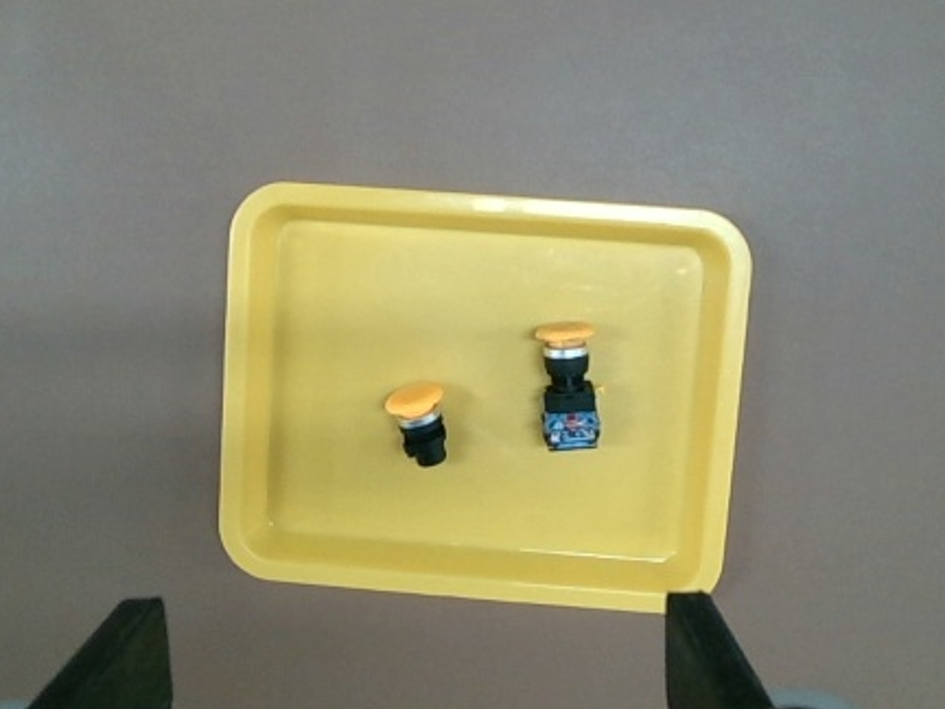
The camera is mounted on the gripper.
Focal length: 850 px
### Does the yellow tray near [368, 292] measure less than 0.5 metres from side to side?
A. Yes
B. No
A

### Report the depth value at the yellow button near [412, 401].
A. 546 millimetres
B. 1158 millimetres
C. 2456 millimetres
A

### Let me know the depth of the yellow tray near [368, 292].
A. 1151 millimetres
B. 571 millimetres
B

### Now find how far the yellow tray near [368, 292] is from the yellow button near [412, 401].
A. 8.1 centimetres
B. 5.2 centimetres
A

